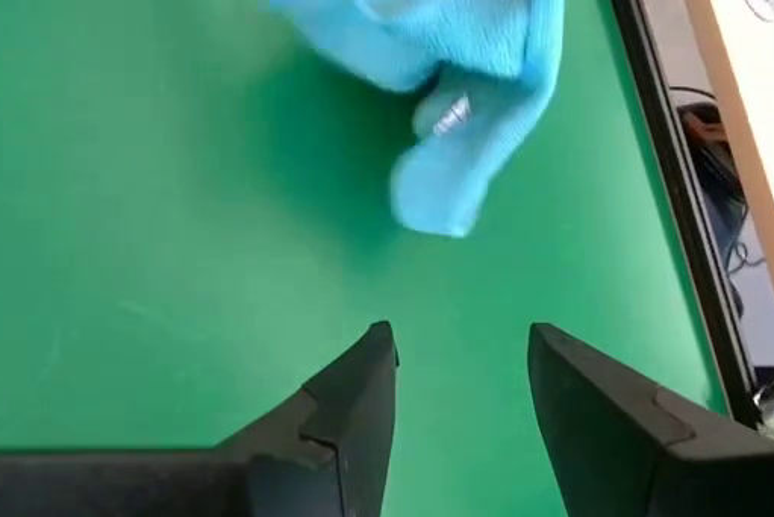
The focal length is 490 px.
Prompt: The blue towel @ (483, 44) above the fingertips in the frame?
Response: Yes.

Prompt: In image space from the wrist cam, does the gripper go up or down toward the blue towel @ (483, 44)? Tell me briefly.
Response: Up, in the image.

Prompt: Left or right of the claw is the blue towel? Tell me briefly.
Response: Right, I think.

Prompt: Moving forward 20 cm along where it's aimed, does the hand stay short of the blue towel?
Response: No.

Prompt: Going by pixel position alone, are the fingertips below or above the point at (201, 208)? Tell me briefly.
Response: In the photo, the fingertips are below the point at (201, 208).

